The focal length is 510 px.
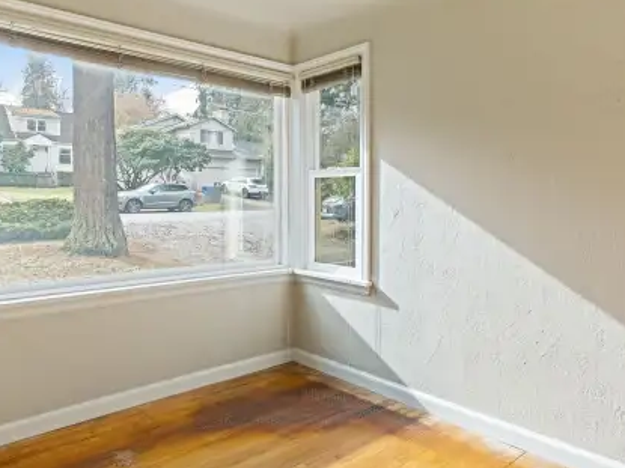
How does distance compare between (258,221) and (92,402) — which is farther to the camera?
(258,221)

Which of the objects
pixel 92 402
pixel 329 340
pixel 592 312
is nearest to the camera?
pixel 592 312

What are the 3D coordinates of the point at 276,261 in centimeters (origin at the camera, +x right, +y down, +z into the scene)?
(-26, 19, 357)

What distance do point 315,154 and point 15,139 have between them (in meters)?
1.78

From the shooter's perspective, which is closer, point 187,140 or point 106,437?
point 106,437

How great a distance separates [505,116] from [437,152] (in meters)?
0.39

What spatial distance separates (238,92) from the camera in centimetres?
325

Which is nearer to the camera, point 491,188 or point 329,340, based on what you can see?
point 491,188

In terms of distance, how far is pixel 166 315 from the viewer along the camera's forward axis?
2.91 m

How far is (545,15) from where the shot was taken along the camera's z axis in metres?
2.24

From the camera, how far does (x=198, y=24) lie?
2921 millimetres

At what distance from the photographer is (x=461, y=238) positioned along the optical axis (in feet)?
8.45

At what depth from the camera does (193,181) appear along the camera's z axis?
10.3 feet

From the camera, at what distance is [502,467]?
7.46 feet

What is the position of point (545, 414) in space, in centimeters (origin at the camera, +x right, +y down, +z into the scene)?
(103, 80, 235)

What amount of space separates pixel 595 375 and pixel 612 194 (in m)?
0.75

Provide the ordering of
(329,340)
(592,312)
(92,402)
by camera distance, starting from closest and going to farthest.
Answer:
(592,312), (92,402), (329,340)

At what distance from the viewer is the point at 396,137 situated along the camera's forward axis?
2843mm

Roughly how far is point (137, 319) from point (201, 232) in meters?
0.67

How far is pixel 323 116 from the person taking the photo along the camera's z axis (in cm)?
335

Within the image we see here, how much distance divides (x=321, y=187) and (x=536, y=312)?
61.0 inches

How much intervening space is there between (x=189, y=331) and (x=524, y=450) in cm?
185

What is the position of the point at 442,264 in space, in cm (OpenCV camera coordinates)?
(66, 15, 266)
